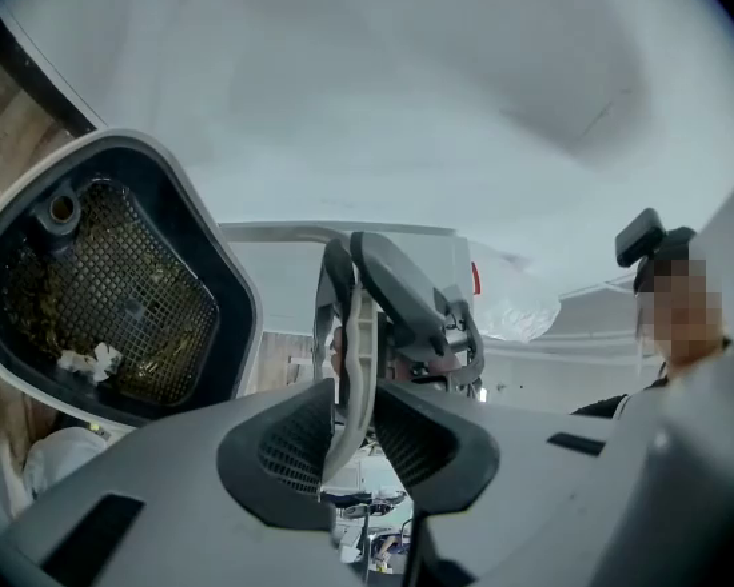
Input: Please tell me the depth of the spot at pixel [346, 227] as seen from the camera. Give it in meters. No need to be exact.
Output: The depth is 0.50 m.
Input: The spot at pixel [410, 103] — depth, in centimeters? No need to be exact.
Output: Around 20 cm.
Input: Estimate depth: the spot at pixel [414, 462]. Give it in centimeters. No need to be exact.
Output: Estimated at 8 cm.
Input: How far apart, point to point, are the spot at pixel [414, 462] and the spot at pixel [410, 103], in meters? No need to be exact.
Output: approx 0.34 m
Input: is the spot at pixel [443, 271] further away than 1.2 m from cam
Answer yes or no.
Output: No
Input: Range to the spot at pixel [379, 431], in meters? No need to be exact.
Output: Close to 0.10 m.
